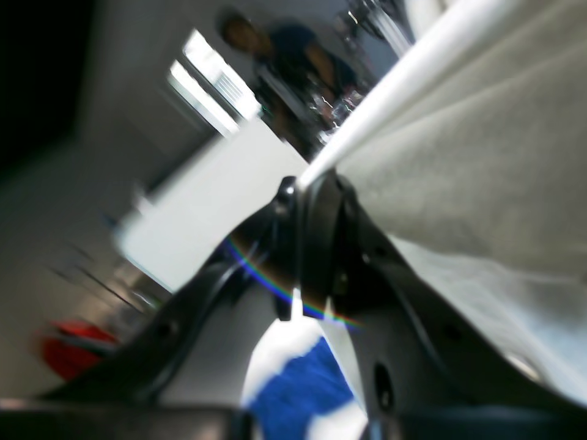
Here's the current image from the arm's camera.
Looking through the camera, the spot at (380, 250) is about 8.6 cm away.
Looking through the camera, the spot at (189, 307) is about 6.9 cm away.
Looking through the camera, the spot at (369, 236) is about 9.1 cm away.
